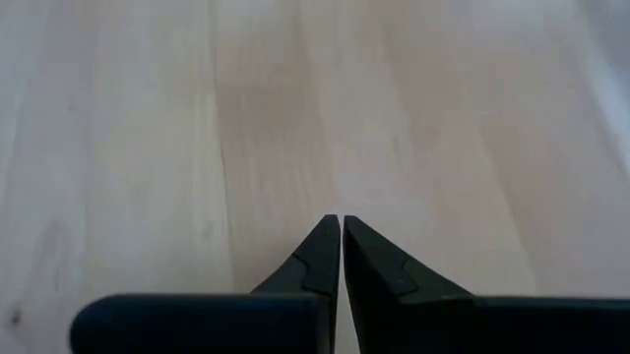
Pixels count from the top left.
Does the spot at pixel [472, 106] lie beyond 7.4 centimeters of the camera? (yes/no) Yes
Give me the depth of the spot at pixel [283, 207]. I need it in centimetres. Leave out the unit. 13.3
Give me the range from the camera to the spot at pixel [23, 59]. I need it in centimetres. Leave out the unit. 12.3
Find the depth of the spot at pixel [508, 91]. I need it in centimetres. Leave out the unit. 19.8
Which is the far one, the spot at pixel [202, 286] or the spot at pixel [518, 104]? spot at pixel [518, 104]
Can you tell how far the spot at pixel [325, 274] is from the camera, in centimetres? Leave out the unit. 6.6
What's the spatial distance between the spot at pixel [325, 274] and the spot at pixel [23, 59], in centimetres? Leave out the unit. 14.4
